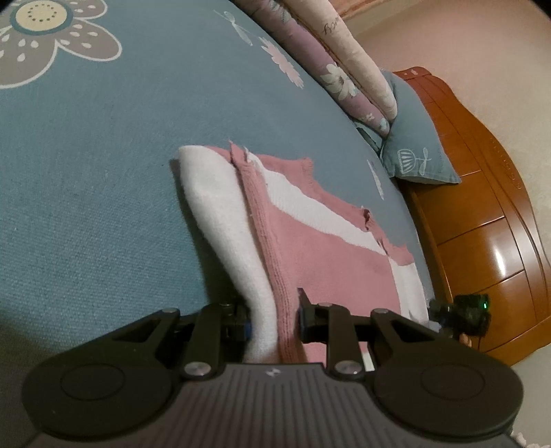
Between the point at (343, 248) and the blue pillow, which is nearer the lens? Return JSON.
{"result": "point at (343, 248)"}

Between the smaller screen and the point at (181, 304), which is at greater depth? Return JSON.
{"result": null}

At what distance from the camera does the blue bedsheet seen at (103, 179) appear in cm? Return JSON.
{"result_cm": 10.2}

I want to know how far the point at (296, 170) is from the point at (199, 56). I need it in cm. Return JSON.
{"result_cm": 16.2}

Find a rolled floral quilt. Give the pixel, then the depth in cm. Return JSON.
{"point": [342, 73], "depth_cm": 68.1}

